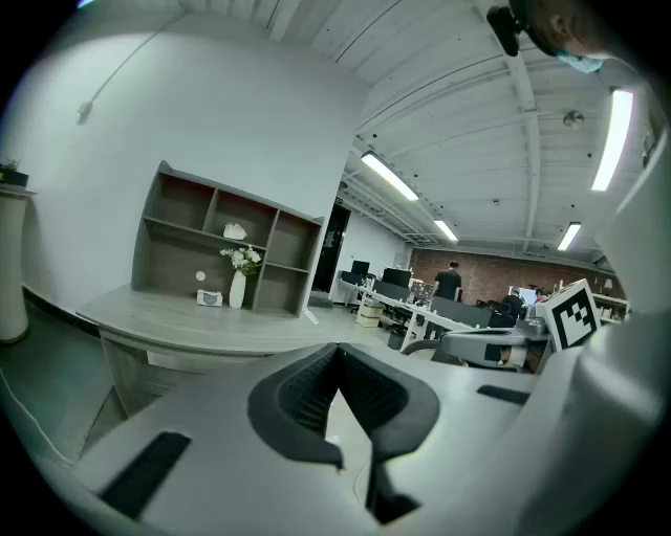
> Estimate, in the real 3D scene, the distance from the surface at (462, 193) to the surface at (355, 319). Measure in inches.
Around 129.2 in, point to point.
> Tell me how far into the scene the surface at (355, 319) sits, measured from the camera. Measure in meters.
Looks like 3.390 m.
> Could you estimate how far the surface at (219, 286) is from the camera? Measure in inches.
I'd say 28.5 in.
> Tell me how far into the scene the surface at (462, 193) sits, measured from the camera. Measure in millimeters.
Roughly 2204 mm.
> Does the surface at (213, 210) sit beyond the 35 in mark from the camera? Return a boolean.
False
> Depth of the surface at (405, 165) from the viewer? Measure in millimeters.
I'd estimate 2129 mm.
